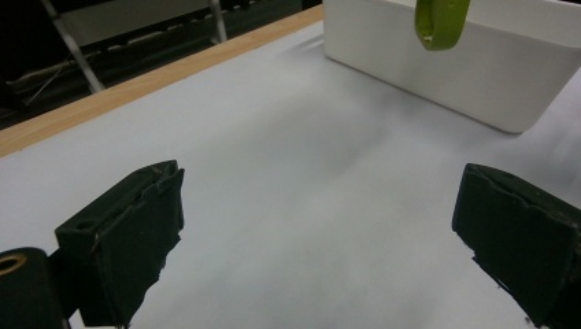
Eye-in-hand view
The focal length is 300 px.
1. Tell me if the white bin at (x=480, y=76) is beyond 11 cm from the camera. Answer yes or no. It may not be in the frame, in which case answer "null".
yes
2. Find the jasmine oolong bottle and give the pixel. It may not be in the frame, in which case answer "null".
null
